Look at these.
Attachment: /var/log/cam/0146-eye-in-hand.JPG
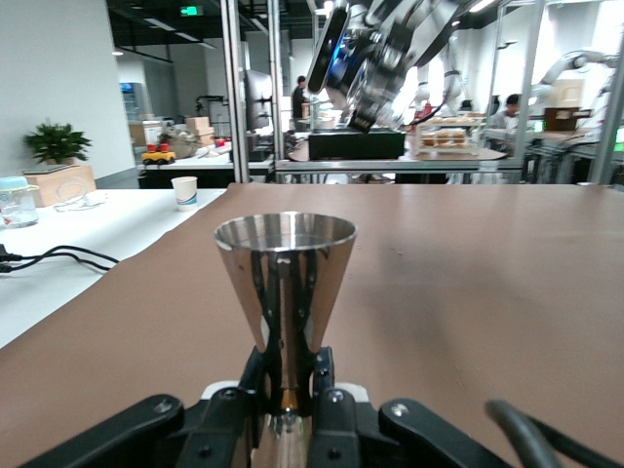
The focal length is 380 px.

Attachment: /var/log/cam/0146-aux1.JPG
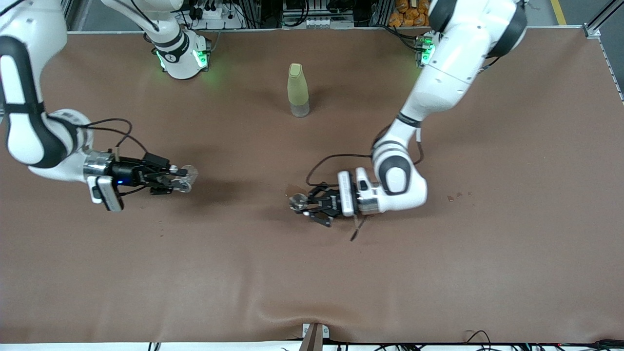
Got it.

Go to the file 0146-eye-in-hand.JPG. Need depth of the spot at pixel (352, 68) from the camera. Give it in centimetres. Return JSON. {"result_cm": 42.3}
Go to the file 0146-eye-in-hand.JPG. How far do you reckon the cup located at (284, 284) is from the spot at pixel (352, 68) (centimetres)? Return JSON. {"result_cm": 37.9}
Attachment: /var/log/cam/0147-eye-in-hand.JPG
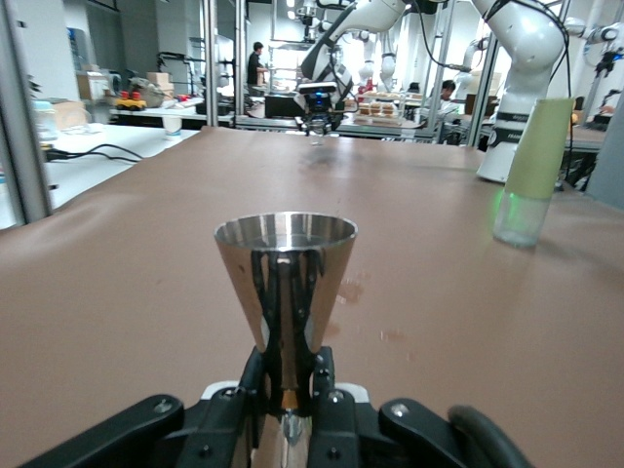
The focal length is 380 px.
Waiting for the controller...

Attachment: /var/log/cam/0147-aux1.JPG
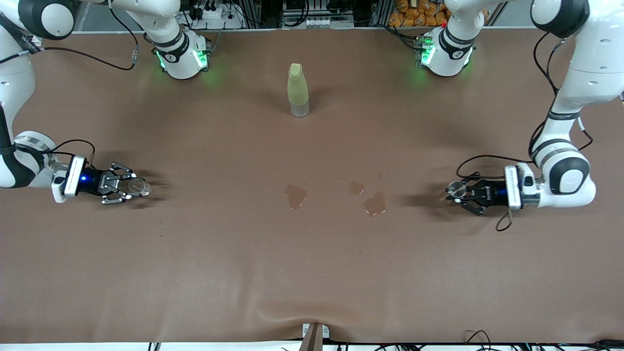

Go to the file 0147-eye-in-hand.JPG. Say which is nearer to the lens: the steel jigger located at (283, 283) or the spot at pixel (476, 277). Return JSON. {"result": "steel jigger located at (283, 283)"}
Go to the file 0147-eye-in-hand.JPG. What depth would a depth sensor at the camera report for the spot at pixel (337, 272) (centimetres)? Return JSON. {"result_cm": 11.9}
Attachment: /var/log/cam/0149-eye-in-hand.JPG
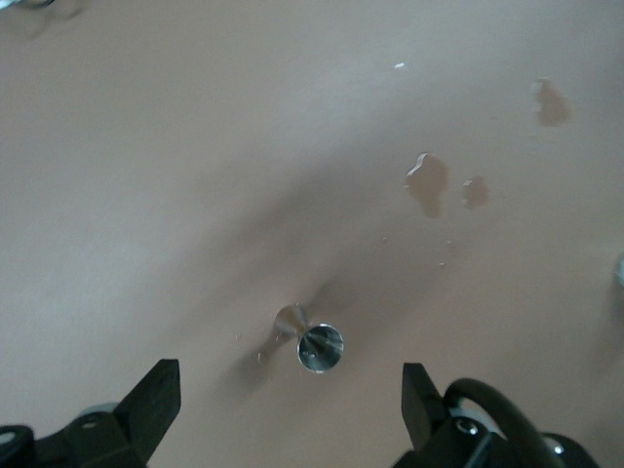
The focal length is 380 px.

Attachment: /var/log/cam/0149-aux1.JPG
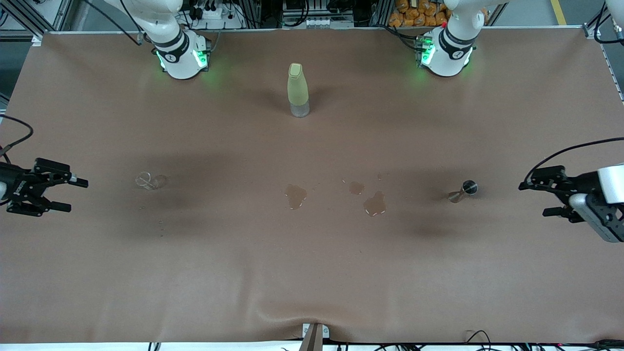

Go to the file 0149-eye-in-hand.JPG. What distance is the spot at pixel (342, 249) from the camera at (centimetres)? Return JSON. {"result_cm": 50.8}
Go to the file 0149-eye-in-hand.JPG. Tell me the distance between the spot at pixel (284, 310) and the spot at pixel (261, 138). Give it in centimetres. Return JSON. {"result_cm": 21.9}
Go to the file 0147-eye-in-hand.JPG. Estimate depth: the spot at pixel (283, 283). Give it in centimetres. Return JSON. {"result_cm": 10.9}
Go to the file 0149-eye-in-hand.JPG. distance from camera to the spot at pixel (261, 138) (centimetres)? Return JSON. {"result_cm": 46.9}
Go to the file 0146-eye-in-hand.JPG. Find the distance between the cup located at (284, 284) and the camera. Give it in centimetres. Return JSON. {"result_cm": 10.8}
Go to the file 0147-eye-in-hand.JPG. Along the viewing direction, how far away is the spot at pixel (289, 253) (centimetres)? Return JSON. {"result_cm": 10.6}
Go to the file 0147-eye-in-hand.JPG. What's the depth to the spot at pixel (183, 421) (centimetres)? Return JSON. {"result_cm": 11.2}
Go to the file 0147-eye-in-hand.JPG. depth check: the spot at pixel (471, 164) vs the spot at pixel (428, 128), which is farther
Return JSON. {"result": "spot at pixel (428, 128)"}
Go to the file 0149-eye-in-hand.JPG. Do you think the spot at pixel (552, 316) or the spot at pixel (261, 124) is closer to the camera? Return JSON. {"result": "spot at pixel (261, 124)"}
